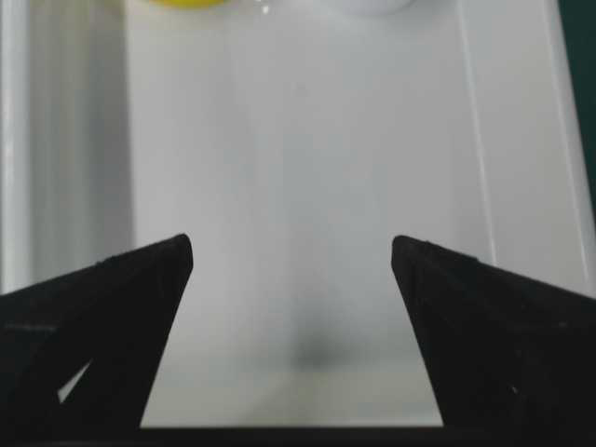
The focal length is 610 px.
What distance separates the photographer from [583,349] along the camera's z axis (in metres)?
0.08

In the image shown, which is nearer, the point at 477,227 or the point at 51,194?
the point at 51,194

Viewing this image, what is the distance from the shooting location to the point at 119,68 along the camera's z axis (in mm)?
246

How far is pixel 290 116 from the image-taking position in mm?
263

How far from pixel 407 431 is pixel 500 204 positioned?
0.23m

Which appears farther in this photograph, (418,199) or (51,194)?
(418,199)

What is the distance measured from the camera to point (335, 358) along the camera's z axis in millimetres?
249

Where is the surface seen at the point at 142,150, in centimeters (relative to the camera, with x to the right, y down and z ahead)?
(-6.1, -3.3, 24.3)

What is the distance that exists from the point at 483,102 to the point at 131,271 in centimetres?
21.9

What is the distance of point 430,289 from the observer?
0.406 ft

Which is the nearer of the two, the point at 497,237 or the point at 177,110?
the point at 177,110

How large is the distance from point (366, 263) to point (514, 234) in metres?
0.07

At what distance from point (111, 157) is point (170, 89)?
0.04 meters

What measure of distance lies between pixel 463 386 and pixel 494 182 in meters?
0.17

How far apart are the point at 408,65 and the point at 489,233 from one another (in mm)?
87

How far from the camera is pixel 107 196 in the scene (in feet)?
0.77

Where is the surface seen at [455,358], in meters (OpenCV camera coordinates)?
(0.034, 0.026, 0.127)

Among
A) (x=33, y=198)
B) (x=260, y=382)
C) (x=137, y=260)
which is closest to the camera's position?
(x=137, y=260)

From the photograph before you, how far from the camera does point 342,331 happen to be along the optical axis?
252 mm

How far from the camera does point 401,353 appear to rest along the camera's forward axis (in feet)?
0.84

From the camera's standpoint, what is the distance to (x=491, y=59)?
0.28 m

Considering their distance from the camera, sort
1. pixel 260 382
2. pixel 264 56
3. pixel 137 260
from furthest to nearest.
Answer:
pixel 264 56, pixel 260 382, pixel 137 260

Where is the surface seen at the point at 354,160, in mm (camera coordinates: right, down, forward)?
(27, -32, 267)
